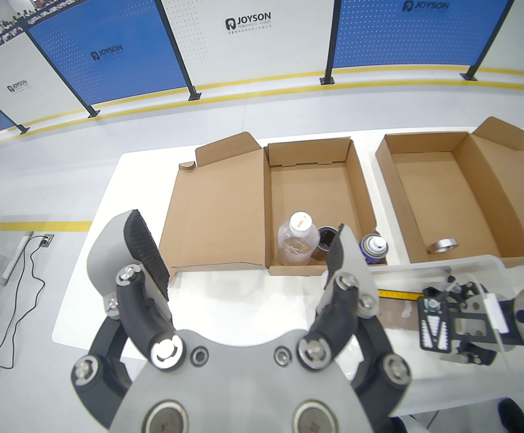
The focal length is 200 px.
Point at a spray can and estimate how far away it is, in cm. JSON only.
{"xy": [375, 247], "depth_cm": 31.4}
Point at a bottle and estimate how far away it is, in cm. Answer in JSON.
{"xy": [297, 241], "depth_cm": 29.6}
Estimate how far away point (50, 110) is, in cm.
246.7
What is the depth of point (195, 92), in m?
2.27
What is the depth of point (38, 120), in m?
2.59
